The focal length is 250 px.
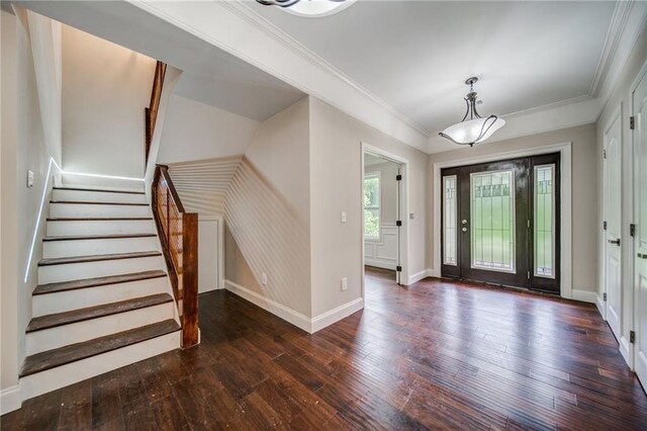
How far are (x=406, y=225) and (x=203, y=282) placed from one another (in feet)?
10.9

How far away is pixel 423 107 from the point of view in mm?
3488

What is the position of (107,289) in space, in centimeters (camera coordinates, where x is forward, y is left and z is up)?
(221, 193, -66)

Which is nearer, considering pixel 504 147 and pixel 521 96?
pixel 521 96

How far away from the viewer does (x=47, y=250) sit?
232 cm

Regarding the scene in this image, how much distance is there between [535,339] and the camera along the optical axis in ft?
7.60

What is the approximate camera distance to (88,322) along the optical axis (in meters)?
1.94

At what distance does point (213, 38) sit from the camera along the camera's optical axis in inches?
69.6

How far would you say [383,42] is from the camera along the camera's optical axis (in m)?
2.18

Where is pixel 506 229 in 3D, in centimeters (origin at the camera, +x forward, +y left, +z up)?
(394, -293, -22)

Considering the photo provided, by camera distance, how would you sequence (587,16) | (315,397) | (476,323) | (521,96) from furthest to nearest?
(521,96)
(476,323)
(587,16)
(315,397)

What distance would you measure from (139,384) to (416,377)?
6.40 feet

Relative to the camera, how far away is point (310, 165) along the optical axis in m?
2.46

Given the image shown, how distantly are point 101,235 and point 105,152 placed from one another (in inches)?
75.8

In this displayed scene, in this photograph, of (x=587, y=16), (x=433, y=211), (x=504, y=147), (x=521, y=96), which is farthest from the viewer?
(x=433, y=211)

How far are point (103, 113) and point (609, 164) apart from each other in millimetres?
6433

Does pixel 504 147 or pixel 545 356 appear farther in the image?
pixel 504 147

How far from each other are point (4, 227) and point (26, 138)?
2.18 feet

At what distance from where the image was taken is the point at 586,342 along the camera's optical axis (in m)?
2.25

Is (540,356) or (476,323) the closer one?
(540,356)

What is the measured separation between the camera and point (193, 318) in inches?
86.1

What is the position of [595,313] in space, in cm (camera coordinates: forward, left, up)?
(290, -320, -115)

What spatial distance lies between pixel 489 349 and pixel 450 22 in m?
2.73
